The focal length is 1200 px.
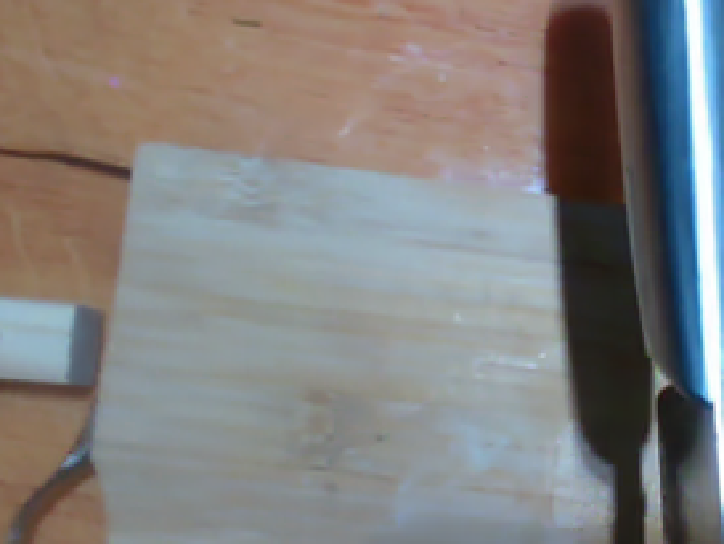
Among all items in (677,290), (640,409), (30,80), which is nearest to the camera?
(677,290)

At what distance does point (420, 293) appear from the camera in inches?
11.36

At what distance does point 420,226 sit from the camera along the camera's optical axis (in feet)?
0.955

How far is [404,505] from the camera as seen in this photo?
0.282m

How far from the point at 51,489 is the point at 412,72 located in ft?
0.454

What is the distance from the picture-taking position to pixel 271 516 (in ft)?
0.933

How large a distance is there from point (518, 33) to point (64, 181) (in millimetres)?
122

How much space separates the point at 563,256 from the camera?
286 millimetres

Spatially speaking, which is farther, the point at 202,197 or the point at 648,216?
the point at 202,197

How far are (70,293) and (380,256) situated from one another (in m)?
0.082

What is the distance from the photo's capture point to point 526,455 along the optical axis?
0.280m

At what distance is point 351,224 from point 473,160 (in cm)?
4.0

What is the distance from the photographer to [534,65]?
313 mm

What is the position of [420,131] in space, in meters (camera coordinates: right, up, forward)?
(0.015, 0.036, 0.313)

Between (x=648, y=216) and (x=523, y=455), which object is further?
(x=523, y=455)

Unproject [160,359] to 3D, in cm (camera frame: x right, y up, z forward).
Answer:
(-4.8, -2.1, 29.2)

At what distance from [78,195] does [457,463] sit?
0.393 feet

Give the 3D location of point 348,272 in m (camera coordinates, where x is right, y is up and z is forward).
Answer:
(-0.003, 0.000, 0.291)

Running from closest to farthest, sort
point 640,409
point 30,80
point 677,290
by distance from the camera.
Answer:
point 677,290, point 640,409, point 30,80

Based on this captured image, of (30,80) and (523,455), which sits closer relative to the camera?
(523,455)

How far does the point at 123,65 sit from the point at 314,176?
64 mm

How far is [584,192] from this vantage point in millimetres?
306

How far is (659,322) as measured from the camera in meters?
0.182
